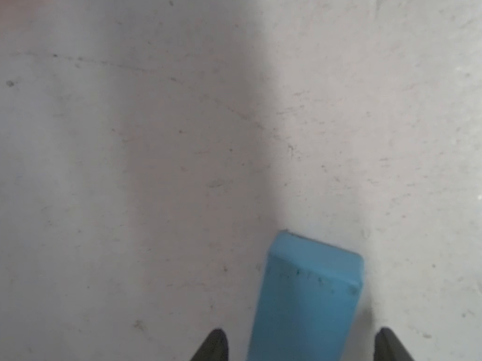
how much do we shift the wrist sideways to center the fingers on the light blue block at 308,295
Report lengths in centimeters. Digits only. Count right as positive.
0.6
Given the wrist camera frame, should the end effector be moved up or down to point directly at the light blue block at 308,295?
up
